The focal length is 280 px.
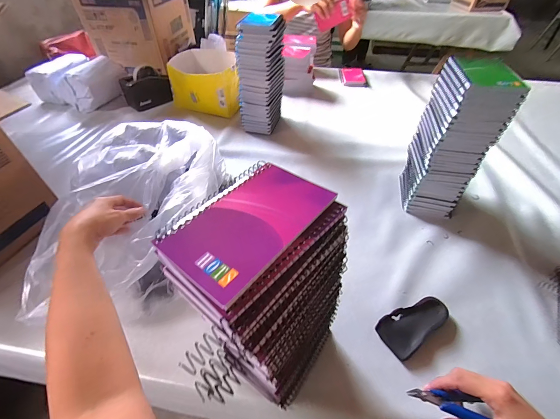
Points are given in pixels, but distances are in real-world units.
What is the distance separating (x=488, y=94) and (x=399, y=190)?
0.881 feet

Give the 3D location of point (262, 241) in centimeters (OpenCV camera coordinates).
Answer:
(-1.3, 2.4, 20.4)

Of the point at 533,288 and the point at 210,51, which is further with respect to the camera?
the point at 210,51

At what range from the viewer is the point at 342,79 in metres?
1.09

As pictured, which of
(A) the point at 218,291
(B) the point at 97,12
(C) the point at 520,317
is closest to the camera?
(A) the point at 218,291

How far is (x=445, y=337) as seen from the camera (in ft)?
1.38

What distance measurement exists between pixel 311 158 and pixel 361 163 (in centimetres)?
13.0

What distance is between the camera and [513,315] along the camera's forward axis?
0.45 metres

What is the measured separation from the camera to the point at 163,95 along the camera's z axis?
3.007 ft

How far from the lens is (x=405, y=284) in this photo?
48.8cm

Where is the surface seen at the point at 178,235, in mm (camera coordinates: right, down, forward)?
(-75, 19, 205)

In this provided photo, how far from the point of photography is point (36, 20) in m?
1.18

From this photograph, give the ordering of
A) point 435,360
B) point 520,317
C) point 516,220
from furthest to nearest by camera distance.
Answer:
point 516,220 > point 520,317 > point 435,360

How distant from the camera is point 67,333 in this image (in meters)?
0.26

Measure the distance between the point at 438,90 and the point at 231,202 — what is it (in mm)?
484

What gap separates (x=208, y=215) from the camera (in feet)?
0.72

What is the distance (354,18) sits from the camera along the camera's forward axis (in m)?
1.03

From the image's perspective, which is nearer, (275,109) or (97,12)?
(275,109)

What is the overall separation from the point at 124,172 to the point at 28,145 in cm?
54.2

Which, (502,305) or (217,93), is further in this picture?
(217,93)

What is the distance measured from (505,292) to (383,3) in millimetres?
2573

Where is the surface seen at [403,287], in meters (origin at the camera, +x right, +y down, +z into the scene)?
(0.217, 0.138, 0.484)

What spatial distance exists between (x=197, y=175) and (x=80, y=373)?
31.9 cm
